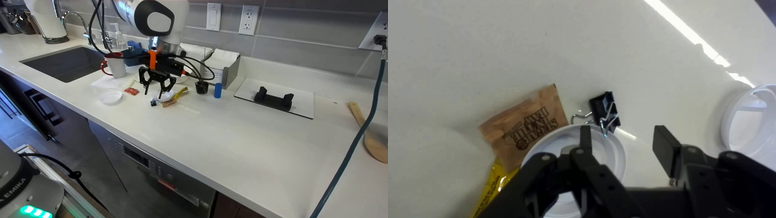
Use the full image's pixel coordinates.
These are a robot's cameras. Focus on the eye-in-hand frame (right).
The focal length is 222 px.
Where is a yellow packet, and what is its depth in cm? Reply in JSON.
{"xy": [493, 184], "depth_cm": 16.6}
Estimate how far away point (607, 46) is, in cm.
18.0
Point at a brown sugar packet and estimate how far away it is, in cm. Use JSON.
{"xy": [525, 127], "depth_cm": 16.3}
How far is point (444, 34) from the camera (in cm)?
14.0
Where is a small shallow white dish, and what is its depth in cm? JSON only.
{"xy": [620, 156], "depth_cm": 19.6}
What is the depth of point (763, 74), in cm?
25.4
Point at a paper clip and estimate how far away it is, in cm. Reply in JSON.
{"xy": [603, 105], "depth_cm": 18.4}
